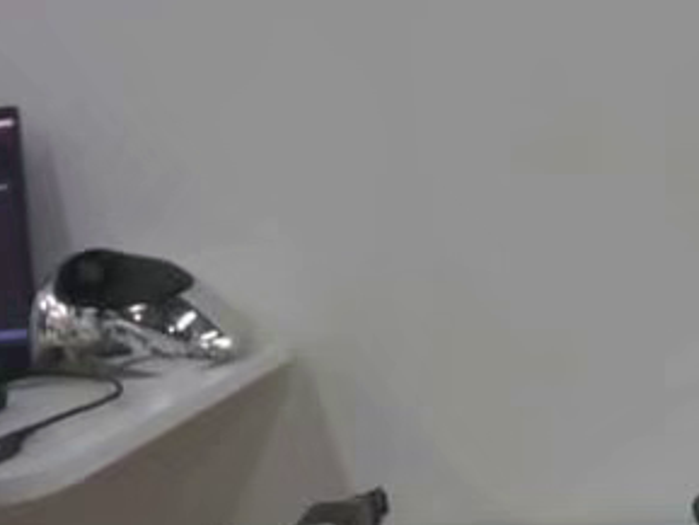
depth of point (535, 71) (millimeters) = 702
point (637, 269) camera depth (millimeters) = 681
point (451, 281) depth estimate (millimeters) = 744
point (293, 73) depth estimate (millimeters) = 785
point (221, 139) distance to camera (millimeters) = 817
